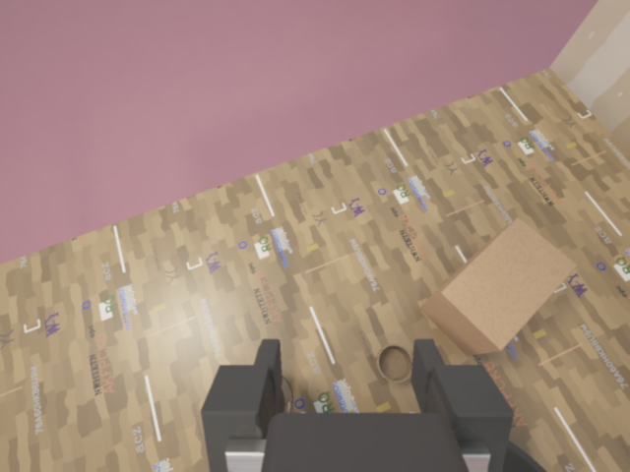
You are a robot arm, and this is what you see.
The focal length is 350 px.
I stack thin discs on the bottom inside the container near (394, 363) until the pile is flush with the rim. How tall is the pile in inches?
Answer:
~0.6 inches
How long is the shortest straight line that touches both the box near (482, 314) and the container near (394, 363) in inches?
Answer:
~1.6 inches
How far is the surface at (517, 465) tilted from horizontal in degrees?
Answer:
~76°
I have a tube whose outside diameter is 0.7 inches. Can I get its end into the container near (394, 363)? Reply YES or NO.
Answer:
YES
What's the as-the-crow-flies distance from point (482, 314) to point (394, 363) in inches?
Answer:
~3.8 inches
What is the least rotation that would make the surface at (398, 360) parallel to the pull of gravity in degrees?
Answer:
~89°
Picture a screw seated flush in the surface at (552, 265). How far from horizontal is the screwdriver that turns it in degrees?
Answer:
~90°
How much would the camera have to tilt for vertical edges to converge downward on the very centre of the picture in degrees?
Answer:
~22°
